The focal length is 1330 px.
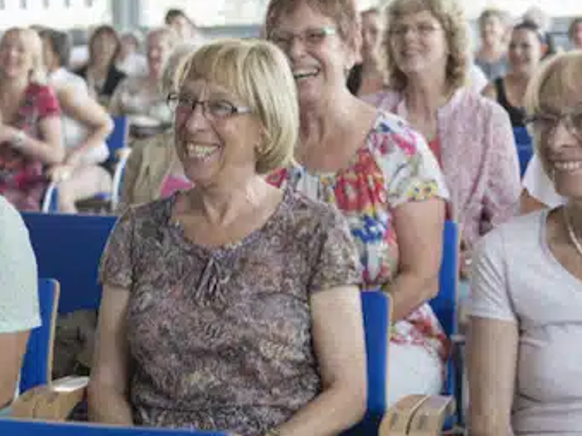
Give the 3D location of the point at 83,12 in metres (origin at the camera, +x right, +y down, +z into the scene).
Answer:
(-1.98, -1.96, 12.65)

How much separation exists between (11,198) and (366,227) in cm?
247

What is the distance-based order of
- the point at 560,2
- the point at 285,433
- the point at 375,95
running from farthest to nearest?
the point at 560,2, the point at 375,95, the point at 285,433

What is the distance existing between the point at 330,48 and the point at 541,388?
991mm

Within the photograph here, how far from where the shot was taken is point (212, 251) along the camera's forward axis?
2252 millimetres

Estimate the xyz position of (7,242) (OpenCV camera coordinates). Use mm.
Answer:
(-505, 44, 2353)

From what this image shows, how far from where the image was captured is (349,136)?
2912 millimetres

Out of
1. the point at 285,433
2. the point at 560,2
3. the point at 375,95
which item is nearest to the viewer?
the point at 285,433

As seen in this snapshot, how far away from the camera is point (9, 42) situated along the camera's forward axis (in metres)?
5.24

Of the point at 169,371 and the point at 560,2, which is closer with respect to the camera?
the point at 169,371

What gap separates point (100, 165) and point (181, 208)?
379 centimetres

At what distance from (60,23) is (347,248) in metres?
10.8

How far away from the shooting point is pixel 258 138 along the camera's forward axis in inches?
91.5

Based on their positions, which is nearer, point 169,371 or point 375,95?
point 169,371

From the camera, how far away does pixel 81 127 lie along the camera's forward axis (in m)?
5.88

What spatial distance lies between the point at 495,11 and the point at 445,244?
19.0 feet

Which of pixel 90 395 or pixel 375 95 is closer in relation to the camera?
pixel 90 395

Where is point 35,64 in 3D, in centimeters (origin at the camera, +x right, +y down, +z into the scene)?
(-104, -63, 538)

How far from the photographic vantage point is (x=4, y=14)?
12.8 m

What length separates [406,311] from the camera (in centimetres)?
284

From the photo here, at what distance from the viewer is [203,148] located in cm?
228

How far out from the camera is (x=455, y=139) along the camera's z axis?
12.6ft

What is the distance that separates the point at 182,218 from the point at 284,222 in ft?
0.64
